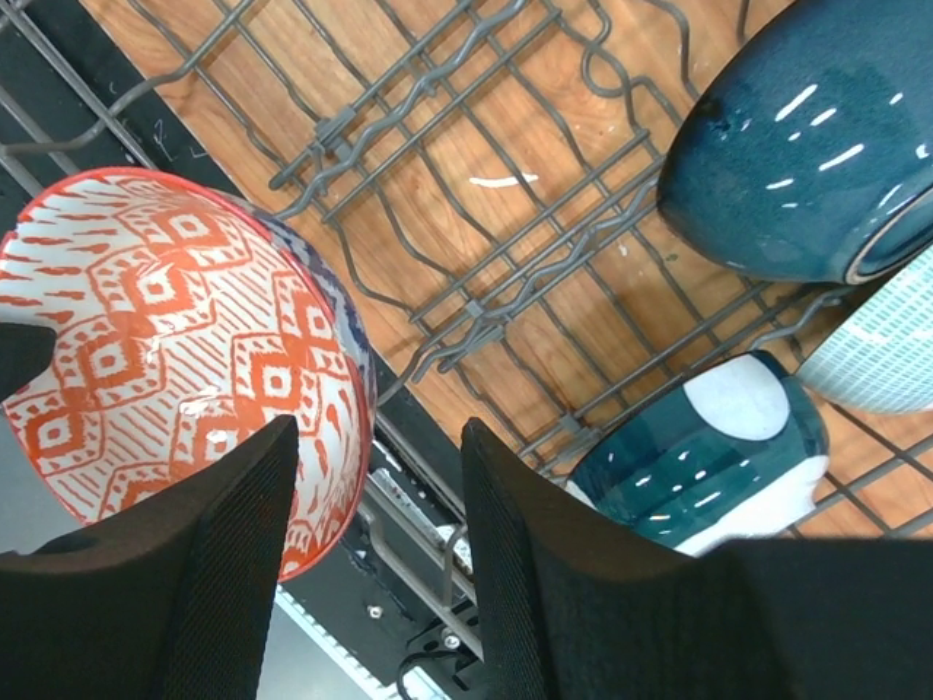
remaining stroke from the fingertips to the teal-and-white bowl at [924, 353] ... 68 mm
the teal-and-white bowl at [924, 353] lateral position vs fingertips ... 202 mm right
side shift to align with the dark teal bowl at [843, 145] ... 147 mm right
